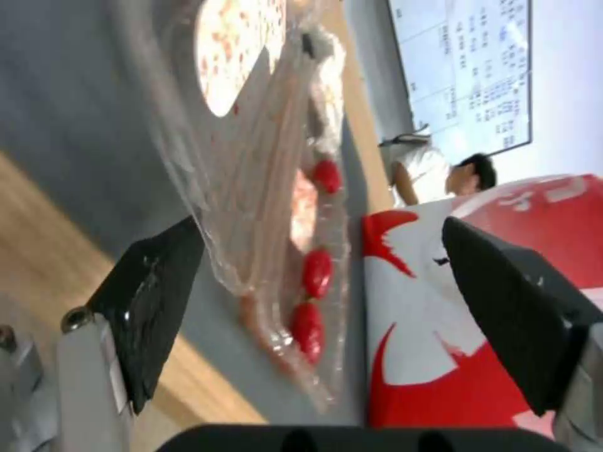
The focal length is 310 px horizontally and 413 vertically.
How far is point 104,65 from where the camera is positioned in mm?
122

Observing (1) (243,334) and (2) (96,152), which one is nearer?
(2) (96,152)

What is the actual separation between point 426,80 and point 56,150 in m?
3.060

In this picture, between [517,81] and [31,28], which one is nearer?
[31,28]

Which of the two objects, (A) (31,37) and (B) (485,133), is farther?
(B) (485,133)

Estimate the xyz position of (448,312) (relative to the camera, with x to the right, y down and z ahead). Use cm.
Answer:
(15.6, 6.7, 32.0)

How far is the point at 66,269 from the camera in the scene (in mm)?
100

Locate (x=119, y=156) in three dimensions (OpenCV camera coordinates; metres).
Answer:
(-0.073, -0.022, 0.122)

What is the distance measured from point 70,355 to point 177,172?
0.093 m

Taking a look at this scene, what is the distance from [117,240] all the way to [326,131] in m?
0.239

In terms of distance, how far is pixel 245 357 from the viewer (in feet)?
0.570

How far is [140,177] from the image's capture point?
0.423 ft

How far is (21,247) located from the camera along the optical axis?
9.1 centimetres

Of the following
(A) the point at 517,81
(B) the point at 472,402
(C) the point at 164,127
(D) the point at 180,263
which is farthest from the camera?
(A) the point at 517,81

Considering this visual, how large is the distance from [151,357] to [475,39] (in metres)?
3.061

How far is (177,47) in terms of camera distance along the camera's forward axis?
0.158 meters

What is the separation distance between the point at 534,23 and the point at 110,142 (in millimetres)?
3102

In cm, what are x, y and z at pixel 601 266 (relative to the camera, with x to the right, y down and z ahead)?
(24.5, 2.4, 24.6)

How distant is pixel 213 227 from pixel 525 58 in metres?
3.144

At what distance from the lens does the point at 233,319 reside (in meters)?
0.169

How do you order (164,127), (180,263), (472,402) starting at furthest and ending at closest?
(472,402)
(164,127)
(180,263)

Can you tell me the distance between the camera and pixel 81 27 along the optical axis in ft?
0.378

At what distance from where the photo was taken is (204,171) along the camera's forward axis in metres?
0.161
